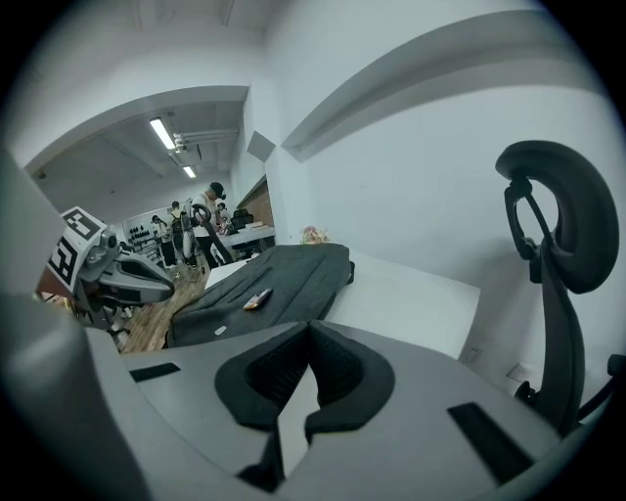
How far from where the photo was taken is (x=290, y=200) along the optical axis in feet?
3.608

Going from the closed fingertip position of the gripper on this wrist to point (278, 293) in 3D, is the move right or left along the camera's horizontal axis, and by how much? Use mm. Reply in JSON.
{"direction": "left", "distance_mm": 66}

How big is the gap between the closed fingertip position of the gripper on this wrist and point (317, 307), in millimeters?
115

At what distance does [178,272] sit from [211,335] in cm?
388.5

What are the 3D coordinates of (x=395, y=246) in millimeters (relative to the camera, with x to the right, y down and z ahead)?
(379, -10, 625)

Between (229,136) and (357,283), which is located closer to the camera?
(357,283)

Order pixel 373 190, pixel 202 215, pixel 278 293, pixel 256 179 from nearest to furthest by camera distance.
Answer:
pixel 278 293
pixel 373 190
pixel 202 215
pixel 256 179

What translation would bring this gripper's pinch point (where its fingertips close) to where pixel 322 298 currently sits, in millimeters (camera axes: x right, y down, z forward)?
(22, 28, 123)

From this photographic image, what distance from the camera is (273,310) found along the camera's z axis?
243 mm

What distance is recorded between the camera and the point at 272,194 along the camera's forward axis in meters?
1.279

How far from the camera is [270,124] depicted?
0.899 m

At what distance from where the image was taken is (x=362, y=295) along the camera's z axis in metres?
0.327

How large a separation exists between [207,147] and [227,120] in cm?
133.1

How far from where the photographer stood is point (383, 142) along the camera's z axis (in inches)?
20.35

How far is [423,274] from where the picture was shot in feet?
1.163

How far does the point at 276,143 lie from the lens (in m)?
0.958

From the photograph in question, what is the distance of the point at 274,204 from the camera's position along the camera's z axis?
1300 mm

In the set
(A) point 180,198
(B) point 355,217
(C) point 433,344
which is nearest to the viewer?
(C) point 433,344

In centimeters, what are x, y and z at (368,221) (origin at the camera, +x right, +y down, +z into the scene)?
(28.3, -13.7, 72.4)

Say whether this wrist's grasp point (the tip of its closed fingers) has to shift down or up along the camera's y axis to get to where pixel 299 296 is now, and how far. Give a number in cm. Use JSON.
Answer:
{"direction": "down", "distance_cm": 3.1}

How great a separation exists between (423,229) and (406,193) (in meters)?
0.159

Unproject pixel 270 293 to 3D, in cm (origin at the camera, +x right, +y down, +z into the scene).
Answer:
(-9.4, 9.8, 30.9)

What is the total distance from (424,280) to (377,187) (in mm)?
471

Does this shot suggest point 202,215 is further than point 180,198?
No

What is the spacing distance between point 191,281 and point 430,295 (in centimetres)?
326.2

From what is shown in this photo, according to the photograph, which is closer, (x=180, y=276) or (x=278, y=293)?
(x=278, y=293)

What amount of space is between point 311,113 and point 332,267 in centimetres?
80.8
